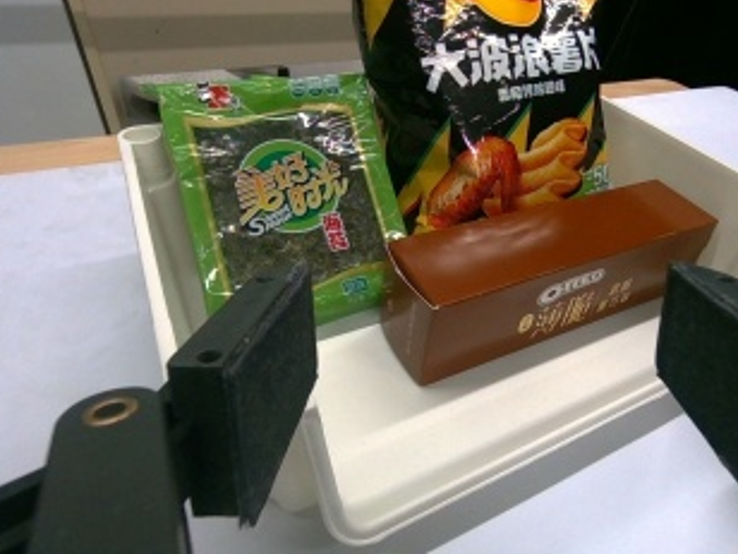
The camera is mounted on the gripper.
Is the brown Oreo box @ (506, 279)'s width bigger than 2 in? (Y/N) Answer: Y.
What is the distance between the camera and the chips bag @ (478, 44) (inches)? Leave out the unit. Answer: 10.0
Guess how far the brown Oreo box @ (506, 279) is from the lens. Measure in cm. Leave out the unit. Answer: 23.1
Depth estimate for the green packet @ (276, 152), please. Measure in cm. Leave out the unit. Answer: 26.4
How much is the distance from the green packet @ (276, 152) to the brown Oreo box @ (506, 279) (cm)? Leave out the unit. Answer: 13.3
